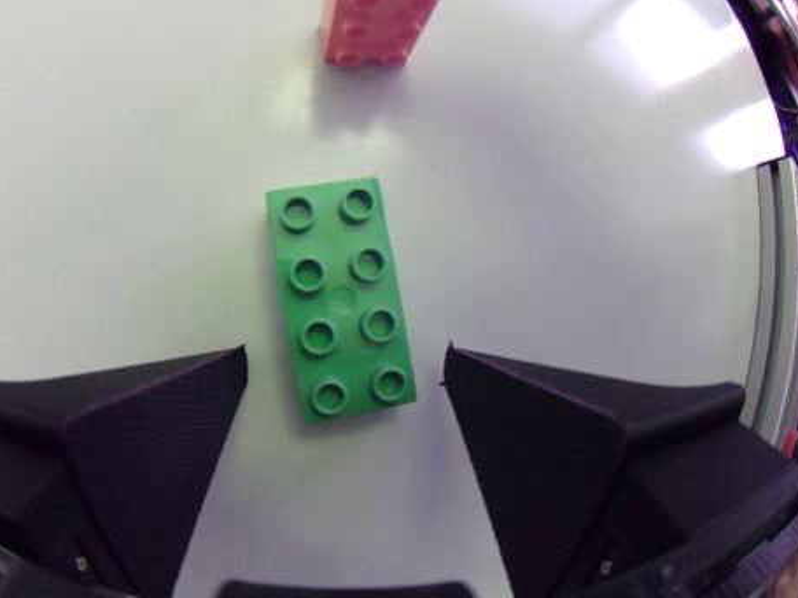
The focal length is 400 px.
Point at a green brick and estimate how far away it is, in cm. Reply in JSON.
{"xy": [335, 263], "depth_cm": 10.3}
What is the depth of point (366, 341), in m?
0.101
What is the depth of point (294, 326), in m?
0.099
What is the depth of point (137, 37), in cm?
12.3
